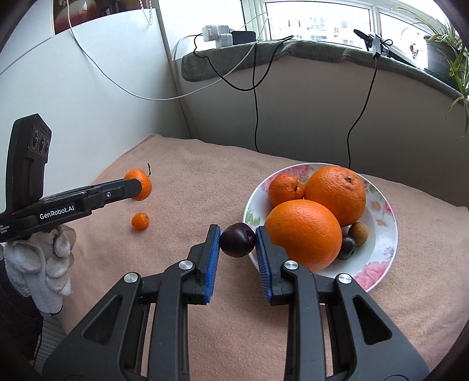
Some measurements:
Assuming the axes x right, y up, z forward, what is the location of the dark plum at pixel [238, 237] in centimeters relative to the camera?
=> (0.2, -3.3, 11.0)
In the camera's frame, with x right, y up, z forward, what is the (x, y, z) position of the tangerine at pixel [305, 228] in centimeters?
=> (5.2, -3.2, 12.5)
